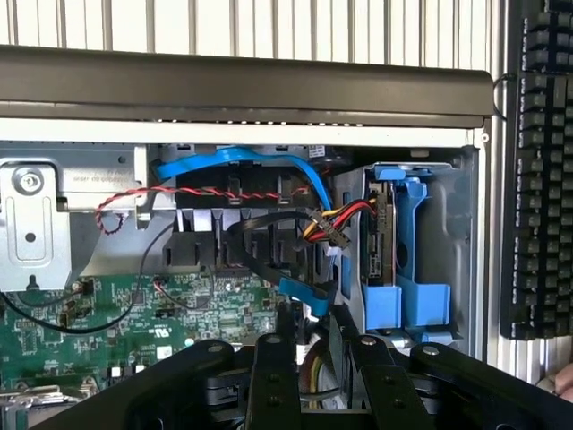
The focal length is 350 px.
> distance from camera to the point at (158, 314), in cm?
31.7
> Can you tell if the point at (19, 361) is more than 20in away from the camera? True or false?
false
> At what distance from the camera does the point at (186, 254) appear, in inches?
10.0
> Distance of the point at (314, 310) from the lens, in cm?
15.3
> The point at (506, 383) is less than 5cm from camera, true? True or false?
false
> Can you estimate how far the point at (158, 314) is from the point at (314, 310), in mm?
213
